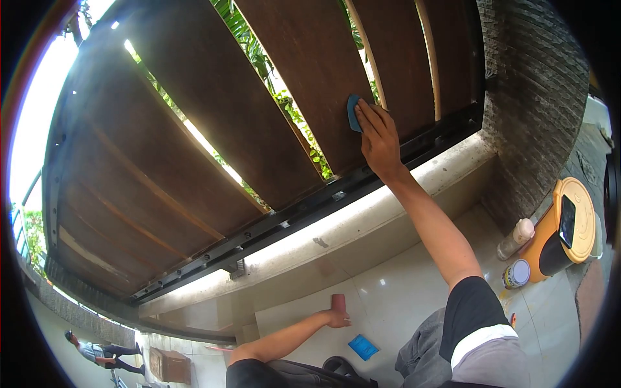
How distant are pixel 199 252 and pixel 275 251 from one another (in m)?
0.240

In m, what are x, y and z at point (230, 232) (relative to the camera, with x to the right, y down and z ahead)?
(-0.217, 0.088, 0.473)

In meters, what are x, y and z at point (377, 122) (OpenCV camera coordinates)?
(0.109, -0.133, 0.319)

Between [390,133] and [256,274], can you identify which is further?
[256,274]

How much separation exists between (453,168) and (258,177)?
0.556 meters

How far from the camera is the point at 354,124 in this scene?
0.327 meters

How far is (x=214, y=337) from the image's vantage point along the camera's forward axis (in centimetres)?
110.5

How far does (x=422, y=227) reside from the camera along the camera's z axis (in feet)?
1.024

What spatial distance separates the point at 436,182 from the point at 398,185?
26.4 centimetres

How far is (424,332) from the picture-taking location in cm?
25.0

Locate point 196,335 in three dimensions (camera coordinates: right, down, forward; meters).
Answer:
(-0.845, 0.975, 0.970)

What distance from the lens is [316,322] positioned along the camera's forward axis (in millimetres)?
436

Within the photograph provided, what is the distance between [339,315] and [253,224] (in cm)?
35.3

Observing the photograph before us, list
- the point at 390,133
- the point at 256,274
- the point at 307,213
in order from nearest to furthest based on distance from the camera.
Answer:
the point at 390,133, the point at 307,213, the point at 256,274

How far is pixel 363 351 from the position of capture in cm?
54.4

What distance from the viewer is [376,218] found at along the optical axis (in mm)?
534

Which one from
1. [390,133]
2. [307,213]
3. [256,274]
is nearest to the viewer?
[390,133]

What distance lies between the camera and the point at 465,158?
0.503 m

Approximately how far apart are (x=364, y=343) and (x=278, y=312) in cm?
39.8

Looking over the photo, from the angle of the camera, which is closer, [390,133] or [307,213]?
[390,133]

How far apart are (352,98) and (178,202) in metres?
0.418

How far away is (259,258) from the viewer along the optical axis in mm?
609
